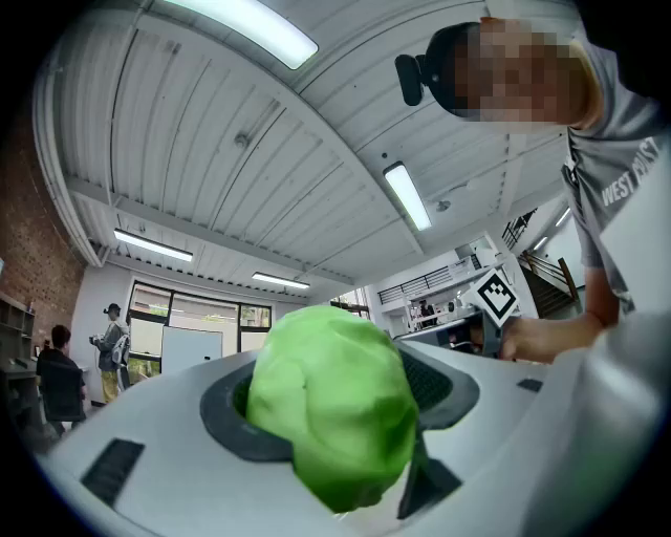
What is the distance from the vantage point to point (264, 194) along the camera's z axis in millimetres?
1638

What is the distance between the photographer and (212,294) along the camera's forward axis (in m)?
3.189

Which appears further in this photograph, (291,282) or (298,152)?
(291,282)

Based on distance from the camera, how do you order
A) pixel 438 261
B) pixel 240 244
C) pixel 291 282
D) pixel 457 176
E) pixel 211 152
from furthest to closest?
pixel 438 261, pixel 291 282, pixel 240 244, pixel 457 176, pixel 211 152

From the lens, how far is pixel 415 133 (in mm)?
1202

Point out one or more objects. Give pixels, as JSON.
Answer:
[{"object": "vegetable", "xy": [330, 404]}]

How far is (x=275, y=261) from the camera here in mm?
2623

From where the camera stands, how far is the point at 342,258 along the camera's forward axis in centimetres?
329.0

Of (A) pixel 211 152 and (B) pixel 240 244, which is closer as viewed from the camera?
(A) pixel 211 152

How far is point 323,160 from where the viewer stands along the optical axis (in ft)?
4.631

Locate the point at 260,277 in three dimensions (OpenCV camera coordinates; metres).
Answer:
(-1.370, 0.161, 2.610)

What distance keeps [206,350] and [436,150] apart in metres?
4.858

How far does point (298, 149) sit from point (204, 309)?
4099 millimetres

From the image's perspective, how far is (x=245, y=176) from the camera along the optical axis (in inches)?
54.35

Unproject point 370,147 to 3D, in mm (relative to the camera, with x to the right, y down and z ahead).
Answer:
(320, -1207, 1332)

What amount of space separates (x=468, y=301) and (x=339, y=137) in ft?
4.615

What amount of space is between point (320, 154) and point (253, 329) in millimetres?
4380

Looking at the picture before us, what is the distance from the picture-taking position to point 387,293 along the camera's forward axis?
8434 mm
